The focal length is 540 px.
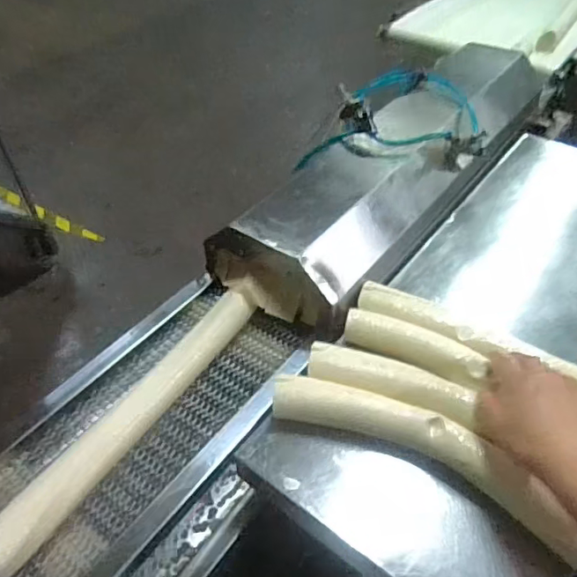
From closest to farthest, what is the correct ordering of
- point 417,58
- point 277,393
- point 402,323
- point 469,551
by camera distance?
point 469,551 < point 277,393 < point 402,323 < point 417,58

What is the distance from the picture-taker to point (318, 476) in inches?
20.91

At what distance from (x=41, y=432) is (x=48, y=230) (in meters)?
1.77

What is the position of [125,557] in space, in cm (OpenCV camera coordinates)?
(-14.8, 24.4, 49.2)

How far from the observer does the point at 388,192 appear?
0.73 meters

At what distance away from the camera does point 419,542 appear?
0.49 meters

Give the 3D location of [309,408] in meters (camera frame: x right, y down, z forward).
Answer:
(0.022, 0.124, 0.559)

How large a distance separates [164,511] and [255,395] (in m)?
0.15

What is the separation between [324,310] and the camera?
64.0 cm

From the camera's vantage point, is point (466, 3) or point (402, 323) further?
point (466, 3)

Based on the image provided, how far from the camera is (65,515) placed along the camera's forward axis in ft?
1.72

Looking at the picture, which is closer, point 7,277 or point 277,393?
point 277,393

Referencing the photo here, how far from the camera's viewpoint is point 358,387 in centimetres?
56.6

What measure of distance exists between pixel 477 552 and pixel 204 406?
1.025 feet

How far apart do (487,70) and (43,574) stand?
1032mm

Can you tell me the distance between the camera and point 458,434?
0.52 m

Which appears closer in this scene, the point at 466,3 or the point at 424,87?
the point at 424,87

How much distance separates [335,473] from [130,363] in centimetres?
29.0

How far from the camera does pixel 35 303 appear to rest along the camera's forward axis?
221.4 centimetres

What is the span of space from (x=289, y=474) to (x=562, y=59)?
1.22 meters

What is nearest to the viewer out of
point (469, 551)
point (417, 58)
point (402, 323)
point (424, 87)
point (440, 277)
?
point (469, 551)

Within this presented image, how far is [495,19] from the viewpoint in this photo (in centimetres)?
130.8

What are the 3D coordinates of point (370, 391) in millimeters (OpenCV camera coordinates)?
(85, 107, 562)
